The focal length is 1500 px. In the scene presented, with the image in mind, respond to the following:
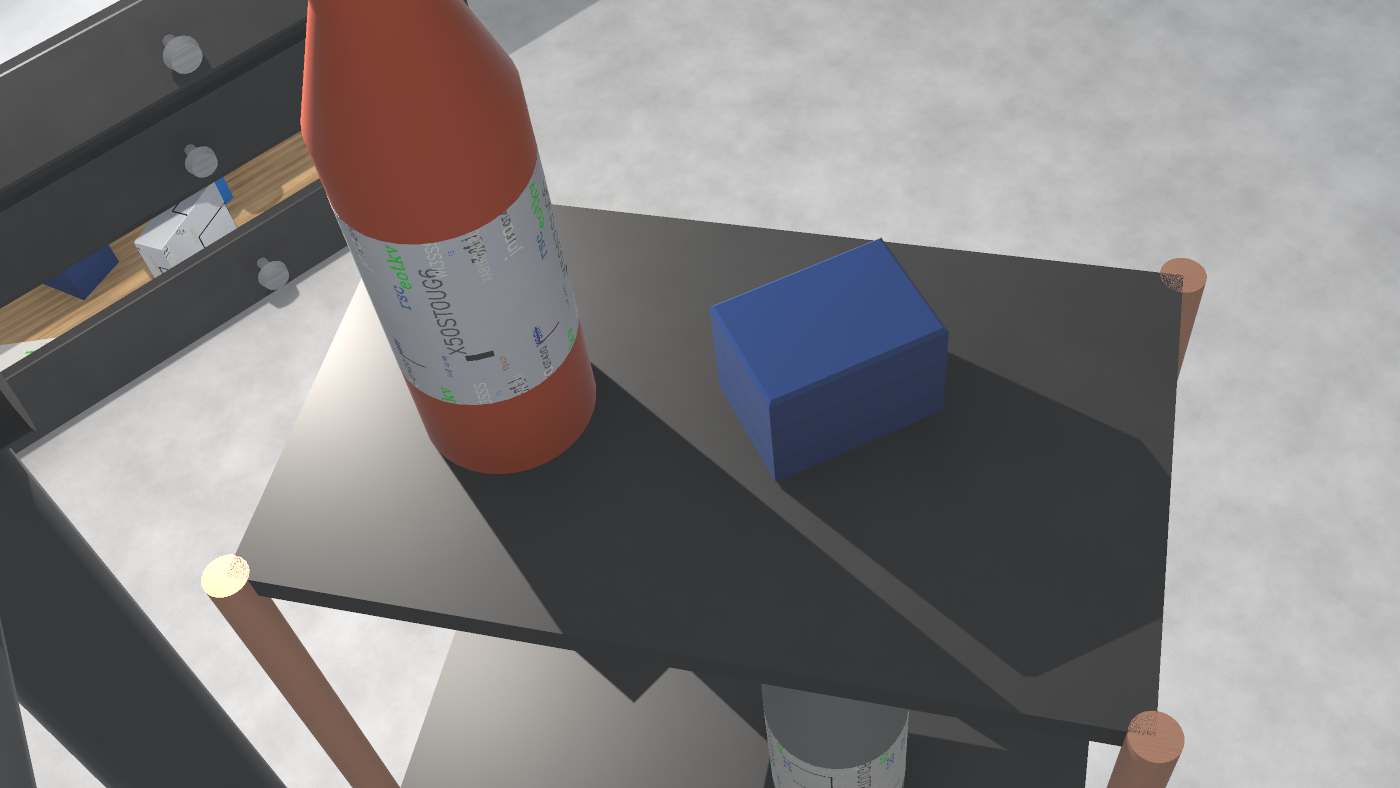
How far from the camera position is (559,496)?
1.602 ft

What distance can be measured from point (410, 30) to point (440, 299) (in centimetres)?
8.5

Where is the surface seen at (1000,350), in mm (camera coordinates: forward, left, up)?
(507, -102, 15)

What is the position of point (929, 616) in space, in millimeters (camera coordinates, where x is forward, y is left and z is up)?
(452, -69, -67)

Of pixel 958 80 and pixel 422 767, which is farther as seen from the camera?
pixel 958 80

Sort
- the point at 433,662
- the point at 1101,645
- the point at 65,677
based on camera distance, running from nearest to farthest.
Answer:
the point at 1101,645, the point at 65,677, the point at 433,662

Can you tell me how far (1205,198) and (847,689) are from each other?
3.496 feet

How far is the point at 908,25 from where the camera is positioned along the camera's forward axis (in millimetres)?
1557

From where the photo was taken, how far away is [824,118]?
4.886 feet

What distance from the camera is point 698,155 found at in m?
1.475

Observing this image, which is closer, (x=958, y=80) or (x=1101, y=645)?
(x=1101, y=645)

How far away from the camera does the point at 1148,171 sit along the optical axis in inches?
55.54

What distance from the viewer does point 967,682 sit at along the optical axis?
438 millimetres

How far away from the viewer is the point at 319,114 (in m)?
0.382

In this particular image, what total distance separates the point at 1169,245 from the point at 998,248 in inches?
6.01

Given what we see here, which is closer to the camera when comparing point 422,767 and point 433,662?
point 422,767

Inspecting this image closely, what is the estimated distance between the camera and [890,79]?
1513mm

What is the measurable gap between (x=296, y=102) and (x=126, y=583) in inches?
17.80

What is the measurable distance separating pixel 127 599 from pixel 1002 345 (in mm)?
346

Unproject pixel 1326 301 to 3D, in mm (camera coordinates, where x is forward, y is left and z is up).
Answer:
(1305, -546, 81)

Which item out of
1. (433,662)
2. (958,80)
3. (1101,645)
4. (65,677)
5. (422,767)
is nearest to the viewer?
(1101,645)

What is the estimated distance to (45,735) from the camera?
1171 millimetres

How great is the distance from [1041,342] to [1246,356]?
848 millimetres
